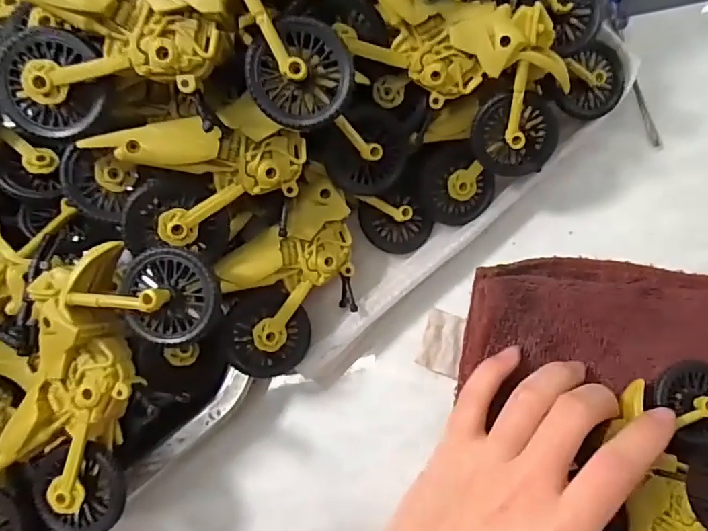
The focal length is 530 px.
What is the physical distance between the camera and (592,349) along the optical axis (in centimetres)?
24.4

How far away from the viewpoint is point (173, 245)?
212mm

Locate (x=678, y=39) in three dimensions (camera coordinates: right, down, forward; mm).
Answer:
(179, -125, 275)

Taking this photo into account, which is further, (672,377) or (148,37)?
(672,377)

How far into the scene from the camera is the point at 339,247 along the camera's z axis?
0.246 m

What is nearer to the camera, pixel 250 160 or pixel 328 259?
pixel 250 160

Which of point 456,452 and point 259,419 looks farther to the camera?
point 259,419

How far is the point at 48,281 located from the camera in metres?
0.214

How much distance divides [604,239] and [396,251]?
0.107 m

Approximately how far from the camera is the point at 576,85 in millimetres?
254

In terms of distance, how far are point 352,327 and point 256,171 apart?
8.4cm

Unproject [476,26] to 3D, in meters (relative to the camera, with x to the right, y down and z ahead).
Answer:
(0.049, -0.094, 0.206)

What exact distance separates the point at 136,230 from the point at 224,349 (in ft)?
0.209

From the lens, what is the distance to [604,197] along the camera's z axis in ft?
0.868

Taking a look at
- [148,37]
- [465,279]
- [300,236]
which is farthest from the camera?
[465,279]

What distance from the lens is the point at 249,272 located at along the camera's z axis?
0.750ft

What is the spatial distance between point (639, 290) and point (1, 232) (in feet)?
0.952

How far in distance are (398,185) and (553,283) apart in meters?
0.088

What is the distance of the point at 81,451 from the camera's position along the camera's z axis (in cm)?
21.4

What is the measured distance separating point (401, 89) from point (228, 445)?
0.184 m

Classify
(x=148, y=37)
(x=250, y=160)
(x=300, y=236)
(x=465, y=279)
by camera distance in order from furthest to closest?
(x=465, y=279)
(x=300, y=236)
(x=250, y=160)
(x=148, y=37)

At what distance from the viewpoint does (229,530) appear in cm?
25.6

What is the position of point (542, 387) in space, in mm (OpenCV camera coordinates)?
(79, 51, 212)
